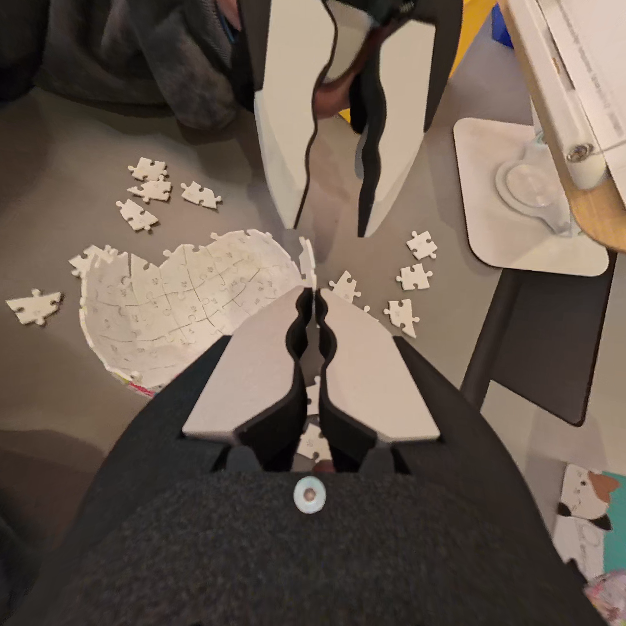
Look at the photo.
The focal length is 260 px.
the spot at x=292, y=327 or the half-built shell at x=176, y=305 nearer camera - the spot at x=292, y=327
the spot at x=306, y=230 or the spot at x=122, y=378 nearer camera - the spot at x=122, y=378
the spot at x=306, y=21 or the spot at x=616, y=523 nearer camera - the spot at x=306, y=21
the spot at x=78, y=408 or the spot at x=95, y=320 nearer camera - the spot at x=95, y=320
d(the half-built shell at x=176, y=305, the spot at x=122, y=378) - 7.8 centimeters
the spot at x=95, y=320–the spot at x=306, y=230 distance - 20.3 centimeters
